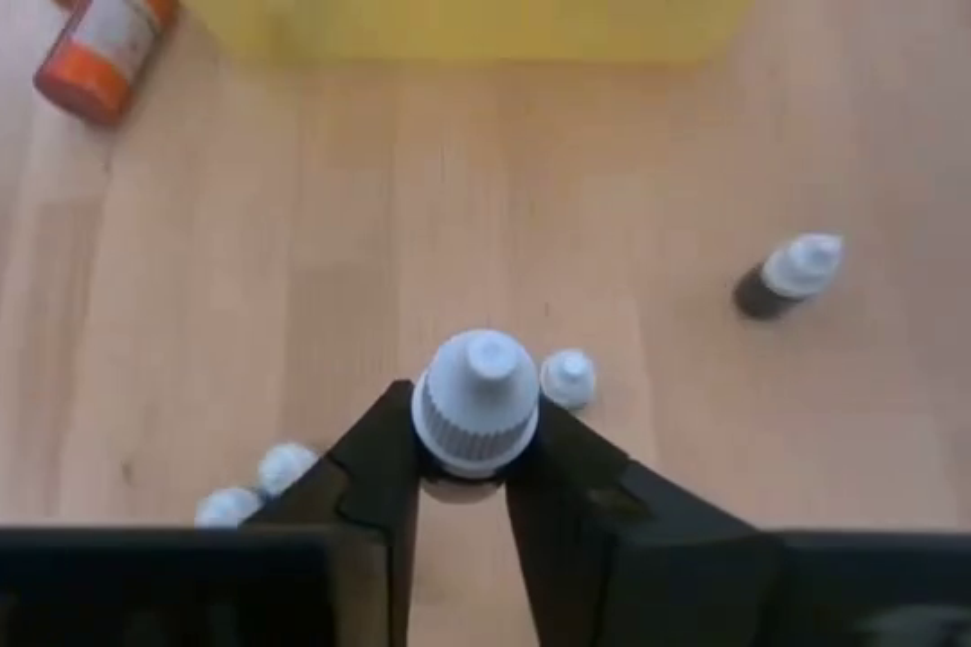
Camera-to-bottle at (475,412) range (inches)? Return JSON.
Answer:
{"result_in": 2.9}
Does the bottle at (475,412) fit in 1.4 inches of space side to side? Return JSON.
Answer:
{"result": true}
